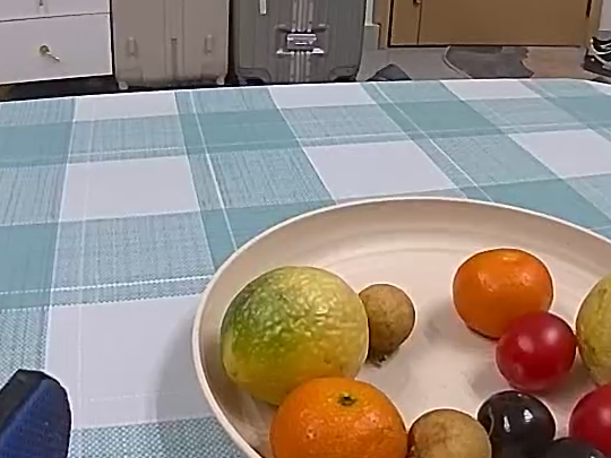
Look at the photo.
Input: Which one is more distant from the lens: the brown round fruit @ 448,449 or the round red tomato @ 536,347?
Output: The round red tomato, I'd say.
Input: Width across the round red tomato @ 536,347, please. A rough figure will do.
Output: It's about 3 cm across.
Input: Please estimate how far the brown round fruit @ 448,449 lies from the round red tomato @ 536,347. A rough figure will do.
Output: Estimated: 7 cm.
